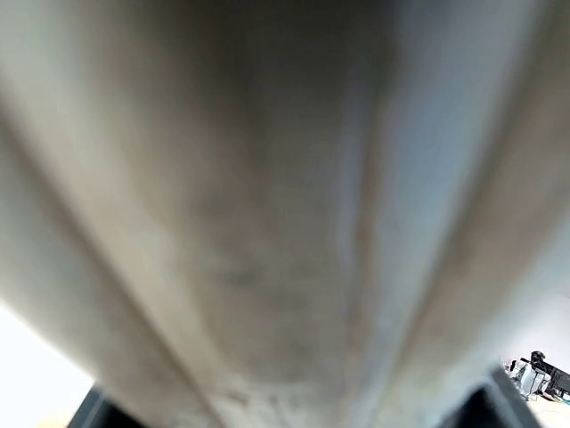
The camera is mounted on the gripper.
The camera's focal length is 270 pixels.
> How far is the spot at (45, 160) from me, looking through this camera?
I'd say 64 mm.
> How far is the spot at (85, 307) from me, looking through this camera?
I'd say 70 mm.
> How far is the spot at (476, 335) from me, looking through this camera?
I'd say 77 mm.
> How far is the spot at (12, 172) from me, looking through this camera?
I'd say 64 mm.
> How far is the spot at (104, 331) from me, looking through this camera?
I'd say 69 mm.
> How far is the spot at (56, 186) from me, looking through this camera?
I'd say 66 mm.
